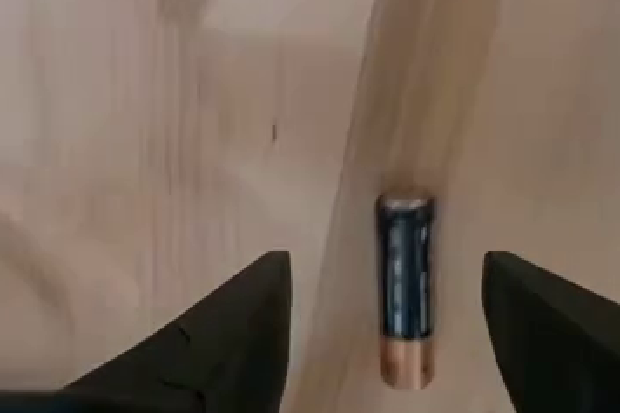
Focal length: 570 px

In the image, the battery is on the right.
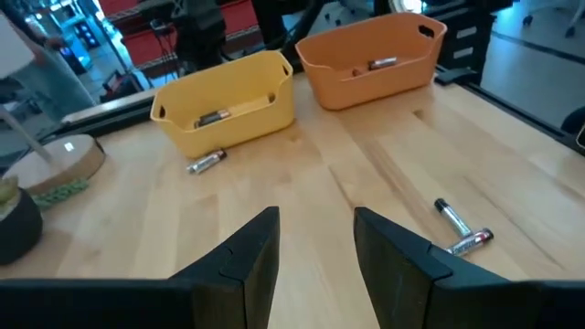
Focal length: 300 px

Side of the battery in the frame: right.
